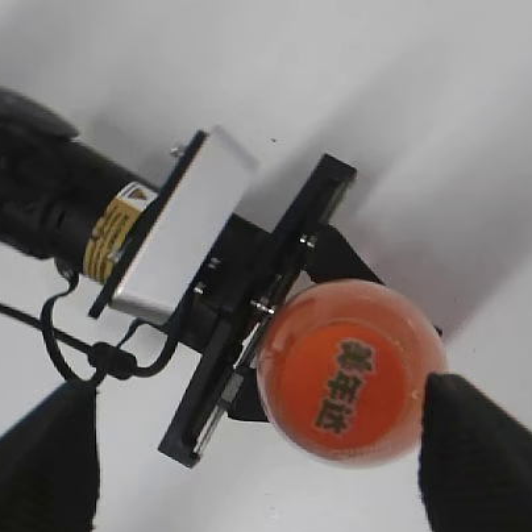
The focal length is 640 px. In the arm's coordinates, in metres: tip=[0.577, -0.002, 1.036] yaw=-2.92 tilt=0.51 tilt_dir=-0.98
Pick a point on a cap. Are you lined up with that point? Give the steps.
Cap: pixel (350, 372)
Going straight down, the gripper lands at: (284, 406)
Offset right in the picture ≈ 0.015 m
Offset up in the picture ≈ 0.009 m
Picture right, in the arm's axes = (cos(yaw), sin(yaw)) = (cos(-2.92), sin(-2.92)) = (-0.976, -0.220)
Picture up, in the arm's axes = (-sin(yaw), cos(yaw)) = (0.220, -0.976)
Move = offset right × picture right + offset up × picture up = 0.015 × (-0.976, -0.220) + 0.009 × (0.220, -0.976) = (-0.013, -0.012) m
Target = tip + move = (0.577, -0.002) + (-0.013, -0.012) = (0.564, -0.014) m
Distance to move = √((-0.013)² + (-0.012)²) = 0.018 m
Lined up (within 0.02 m)? 0.018 < 0.02, so yes
